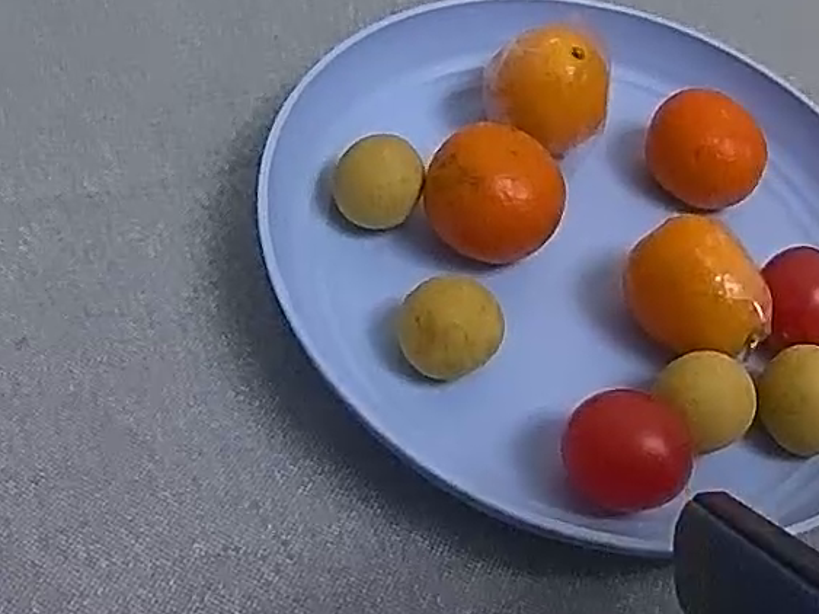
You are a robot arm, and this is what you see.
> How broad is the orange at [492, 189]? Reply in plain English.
1.5 inches, roughly.
